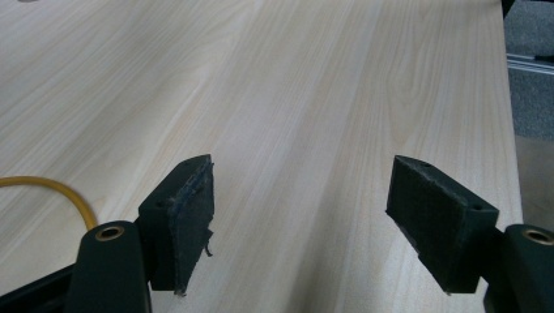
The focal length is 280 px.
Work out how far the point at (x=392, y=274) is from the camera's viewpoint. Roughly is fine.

14 cm

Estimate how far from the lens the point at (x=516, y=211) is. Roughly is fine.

16 cm

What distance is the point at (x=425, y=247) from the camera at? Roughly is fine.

8 cm

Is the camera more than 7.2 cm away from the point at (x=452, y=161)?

yes

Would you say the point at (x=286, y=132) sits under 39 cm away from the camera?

yes

